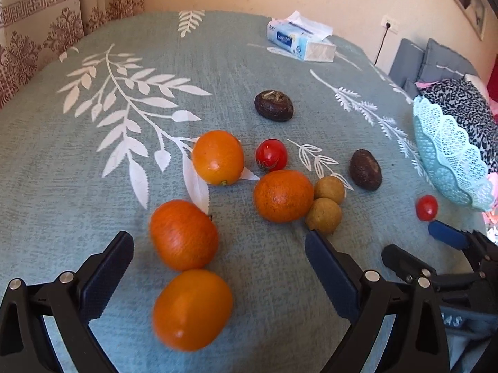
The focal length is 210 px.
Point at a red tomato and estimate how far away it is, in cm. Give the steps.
Position in the image: (272, 156)
Endpoints: (255, 155), (287, 155)
Apparent size = 287 - 255 = 32 px
Real size ≈ 2.5 cm
Distance = focal length * real size / apparent size = 210 * 2.5 / 32 = 16.4 cm
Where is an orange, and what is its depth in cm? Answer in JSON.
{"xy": [191, 311], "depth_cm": 7.5}
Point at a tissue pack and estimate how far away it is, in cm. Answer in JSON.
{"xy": [304, 45], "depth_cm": 30.8}
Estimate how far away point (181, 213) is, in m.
0.102
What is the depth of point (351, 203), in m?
0.155
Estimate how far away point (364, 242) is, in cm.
13.0
